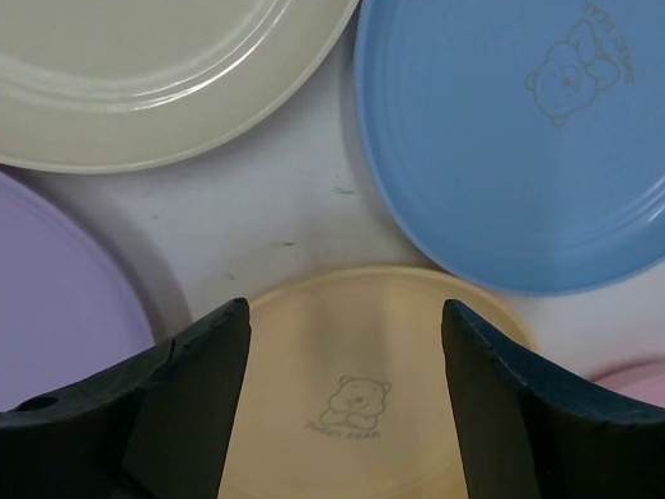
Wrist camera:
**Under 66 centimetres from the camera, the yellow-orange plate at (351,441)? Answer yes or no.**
yes

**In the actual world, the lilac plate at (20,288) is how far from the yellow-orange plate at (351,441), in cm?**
about 18.2 centimetres

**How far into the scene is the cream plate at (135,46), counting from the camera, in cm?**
about 17.9 centimetres

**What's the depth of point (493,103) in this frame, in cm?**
about 20.8 centimetres

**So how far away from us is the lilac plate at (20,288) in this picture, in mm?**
about 217 millimetres

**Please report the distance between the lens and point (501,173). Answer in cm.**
about 22.3 centimetres

